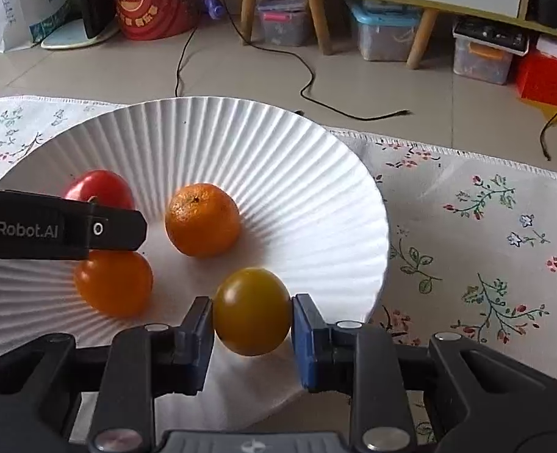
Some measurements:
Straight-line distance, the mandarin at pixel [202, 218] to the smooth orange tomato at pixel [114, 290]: 5.3 centimetres.
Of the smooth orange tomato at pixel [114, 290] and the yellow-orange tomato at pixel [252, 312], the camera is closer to the yellow-orange tomato.
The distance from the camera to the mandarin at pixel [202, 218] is 21.1 centimetres.
